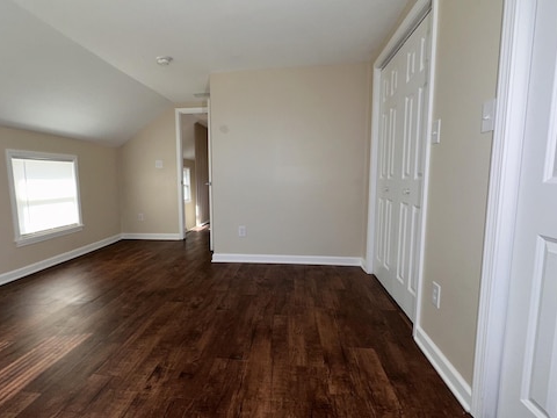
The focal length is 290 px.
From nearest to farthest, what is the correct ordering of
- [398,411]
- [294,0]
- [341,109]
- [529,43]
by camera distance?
[529,43] → [398,411] → [294,0] → [341,109]

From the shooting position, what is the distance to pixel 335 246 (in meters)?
3.37

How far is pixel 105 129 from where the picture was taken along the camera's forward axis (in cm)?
368

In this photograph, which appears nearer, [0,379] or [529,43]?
[529,43]

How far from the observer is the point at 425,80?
1840 mm

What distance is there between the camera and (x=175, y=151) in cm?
439

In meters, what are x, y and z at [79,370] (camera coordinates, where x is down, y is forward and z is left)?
(0.87, 1.42, 1.07)

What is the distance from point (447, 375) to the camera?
1.50 meters

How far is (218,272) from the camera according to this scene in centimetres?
305

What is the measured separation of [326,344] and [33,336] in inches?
75.0

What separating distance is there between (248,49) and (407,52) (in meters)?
1.32

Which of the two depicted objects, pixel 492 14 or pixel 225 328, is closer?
pixel 492 14

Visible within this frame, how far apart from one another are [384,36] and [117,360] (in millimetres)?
3077

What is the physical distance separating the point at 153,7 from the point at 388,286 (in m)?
2.81

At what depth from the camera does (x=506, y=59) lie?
114 centimetres

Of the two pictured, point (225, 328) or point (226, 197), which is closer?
point (225, 328)

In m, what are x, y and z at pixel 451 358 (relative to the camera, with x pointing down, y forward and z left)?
(0.73, 1.49, -0.83)

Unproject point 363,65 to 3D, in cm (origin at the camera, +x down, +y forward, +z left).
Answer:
(-150, 310, -87)

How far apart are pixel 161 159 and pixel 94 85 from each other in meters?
1.68

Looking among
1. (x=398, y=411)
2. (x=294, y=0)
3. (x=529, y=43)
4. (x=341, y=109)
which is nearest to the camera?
(x=529, y=43)

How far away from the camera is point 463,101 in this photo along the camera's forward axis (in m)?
1.40

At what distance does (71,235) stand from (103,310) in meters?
2.00

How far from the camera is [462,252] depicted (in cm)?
141
